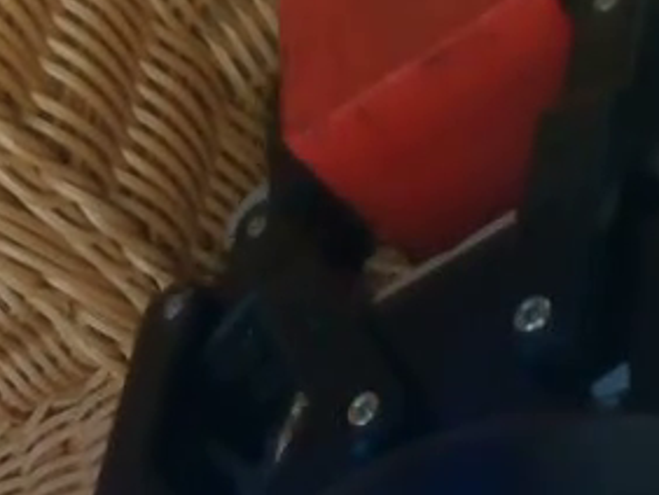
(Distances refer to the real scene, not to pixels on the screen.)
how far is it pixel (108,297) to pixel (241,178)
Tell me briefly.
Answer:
Approximately 4.4 centimeters.
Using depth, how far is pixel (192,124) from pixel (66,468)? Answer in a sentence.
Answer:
I get 12.6 centimeters.
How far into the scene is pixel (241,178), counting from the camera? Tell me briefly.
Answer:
Approximately 32.8 centimeters.
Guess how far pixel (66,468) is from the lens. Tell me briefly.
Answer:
About 39.7 centimeters.
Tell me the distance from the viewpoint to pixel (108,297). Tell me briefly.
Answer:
Around 30.6 centimeters.
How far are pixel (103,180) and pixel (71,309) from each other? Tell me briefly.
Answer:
Roughly 3.2 centimeters.
